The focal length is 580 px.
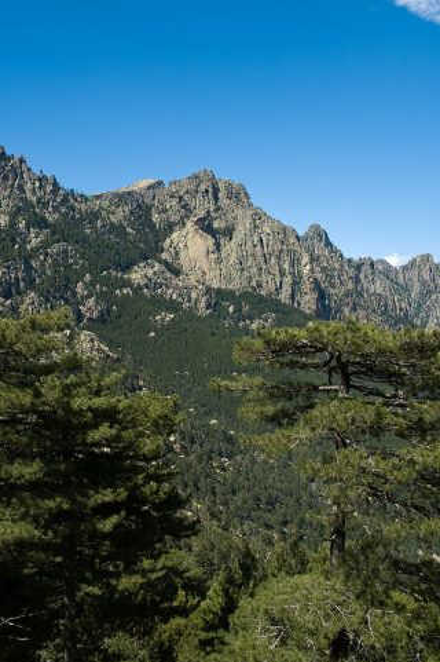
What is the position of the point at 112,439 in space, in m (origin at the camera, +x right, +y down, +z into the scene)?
(-2.99, 3.03, 16.09)

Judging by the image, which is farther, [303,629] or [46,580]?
[46,580]

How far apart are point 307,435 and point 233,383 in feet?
7.88

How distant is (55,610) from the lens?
1697cm

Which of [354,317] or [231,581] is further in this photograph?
[231,581]

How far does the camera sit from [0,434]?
1265 centimetres

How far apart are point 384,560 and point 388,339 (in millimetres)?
4765

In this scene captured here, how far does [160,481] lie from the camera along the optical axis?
20668mm

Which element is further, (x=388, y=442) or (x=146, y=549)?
(x=146, y=549)

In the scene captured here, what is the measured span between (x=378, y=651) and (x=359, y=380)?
6041 millimetres

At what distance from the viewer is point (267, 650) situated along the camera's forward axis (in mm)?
12066

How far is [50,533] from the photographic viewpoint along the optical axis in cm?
1253

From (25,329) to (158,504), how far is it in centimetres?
953

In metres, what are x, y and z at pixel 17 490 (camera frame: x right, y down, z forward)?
(-4.59, 3.62, 13.13)

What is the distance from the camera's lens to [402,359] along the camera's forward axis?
13.2 m

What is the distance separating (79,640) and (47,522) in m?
10.0

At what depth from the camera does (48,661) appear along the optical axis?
18243 mm

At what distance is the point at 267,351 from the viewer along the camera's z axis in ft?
47.2

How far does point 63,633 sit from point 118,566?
380 cm

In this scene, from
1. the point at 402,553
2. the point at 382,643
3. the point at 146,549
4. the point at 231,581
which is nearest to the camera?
the point at 382,643

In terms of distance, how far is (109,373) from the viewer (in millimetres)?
18749

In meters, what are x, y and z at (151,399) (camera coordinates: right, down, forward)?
(-2.45, 2.49, 20.91)

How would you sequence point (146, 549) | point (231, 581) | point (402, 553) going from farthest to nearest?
point (231, 581) > point (146, 549) > point (402, 553)
